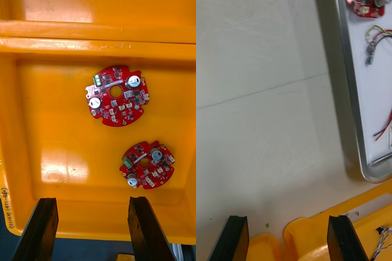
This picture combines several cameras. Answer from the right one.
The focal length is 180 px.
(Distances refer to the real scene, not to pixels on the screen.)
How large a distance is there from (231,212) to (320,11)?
0.925 ft

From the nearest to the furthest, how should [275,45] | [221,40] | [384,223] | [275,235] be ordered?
[221,40], [275,45], [384,223], [275,235]

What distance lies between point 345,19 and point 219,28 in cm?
14.3

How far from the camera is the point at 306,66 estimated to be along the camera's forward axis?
22.8 cm

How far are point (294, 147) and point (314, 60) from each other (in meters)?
0.12

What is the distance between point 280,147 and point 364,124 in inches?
5.32

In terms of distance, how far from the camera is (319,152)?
0.869 feet

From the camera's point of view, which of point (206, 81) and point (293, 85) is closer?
point (206, 81)

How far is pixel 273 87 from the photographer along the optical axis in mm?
220

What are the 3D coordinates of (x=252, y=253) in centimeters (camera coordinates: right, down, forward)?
(-5.7, 16.9, 24.0)

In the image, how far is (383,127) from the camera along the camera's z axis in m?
0.29

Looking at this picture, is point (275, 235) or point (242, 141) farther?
point (275, 235)

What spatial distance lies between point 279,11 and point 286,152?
16.9 centimetres

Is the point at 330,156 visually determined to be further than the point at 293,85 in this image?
Yes

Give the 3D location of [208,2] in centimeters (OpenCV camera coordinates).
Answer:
(-8.5, -12.9, 17.8)

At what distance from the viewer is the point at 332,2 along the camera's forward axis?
0.722ft

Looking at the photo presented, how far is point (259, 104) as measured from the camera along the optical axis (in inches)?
8.59

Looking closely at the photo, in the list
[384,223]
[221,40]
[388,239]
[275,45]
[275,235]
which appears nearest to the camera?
[221,40]

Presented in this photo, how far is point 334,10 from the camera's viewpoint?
0.727ft

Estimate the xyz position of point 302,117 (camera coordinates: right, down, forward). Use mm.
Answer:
(12, -18, 243)

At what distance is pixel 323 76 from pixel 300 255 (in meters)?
0.23

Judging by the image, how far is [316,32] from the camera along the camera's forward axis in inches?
8.76

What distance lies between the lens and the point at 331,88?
0.25 metres
